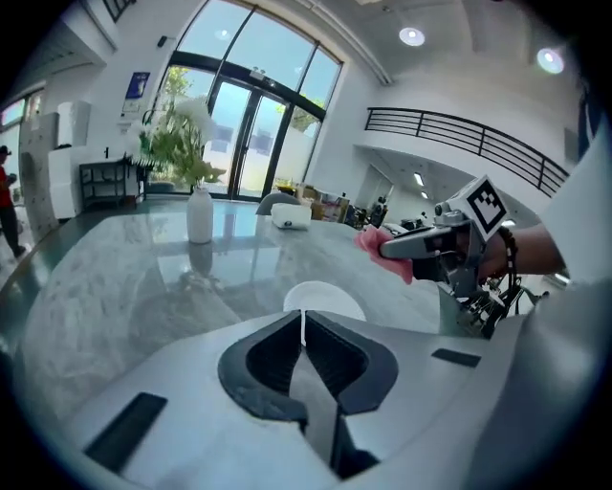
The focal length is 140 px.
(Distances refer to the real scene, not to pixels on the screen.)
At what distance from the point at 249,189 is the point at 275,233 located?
9.802ft

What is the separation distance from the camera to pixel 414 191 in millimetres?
4600

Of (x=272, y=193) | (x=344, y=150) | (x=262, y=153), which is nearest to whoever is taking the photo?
(x=272, y=193)

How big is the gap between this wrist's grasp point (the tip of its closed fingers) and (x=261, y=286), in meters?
0.175

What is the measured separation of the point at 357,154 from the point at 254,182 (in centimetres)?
300.9

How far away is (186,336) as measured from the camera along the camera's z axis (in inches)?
5.21

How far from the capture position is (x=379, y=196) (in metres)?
5.401

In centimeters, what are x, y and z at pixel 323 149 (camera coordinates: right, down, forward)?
(48.1, -219.0, 310.7)

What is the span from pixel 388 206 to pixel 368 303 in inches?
248.58

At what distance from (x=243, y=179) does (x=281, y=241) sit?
2.987 metres

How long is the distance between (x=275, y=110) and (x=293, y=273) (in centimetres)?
348.8

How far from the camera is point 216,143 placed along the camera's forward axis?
7.004ft

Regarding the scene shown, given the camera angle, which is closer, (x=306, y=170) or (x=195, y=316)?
(x=195, y=316)

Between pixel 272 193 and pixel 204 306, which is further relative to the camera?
pixel 272 193

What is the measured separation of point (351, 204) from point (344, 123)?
8.022ft

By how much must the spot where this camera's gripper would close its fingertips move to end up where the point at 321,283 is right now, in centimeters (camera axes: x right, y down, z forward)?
(2.9, 3.4, 17.4)

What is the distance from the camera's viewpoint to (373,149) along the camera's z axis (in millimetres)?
3804

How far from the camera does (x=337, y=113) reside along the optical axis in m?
2.740

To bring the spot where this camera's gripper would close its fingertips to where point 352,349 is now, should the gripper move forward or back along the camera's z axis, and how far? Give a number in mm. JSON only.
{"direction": "back", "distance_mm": 50}

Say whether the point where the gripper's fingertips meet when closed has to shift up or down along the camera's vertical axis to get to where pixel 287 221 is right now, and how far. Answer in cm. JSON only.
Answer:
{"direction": "up", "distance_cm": 12.3}

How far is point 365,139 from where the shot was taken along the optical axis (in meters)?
3.340

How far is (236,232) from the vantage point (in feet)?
1.344

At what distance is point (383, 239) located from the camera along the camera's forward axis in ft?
0.662

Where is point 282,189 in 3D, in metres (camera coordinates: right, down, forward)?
(-0.494, -1.192, 3.243)

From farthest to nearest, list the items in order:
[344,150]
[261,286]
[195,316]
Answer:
[344,150]
[261,286]
[195,316]

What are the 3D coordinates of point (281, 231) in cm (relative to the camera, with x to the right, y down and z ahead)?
(-8.0, -3.5, 51.7)
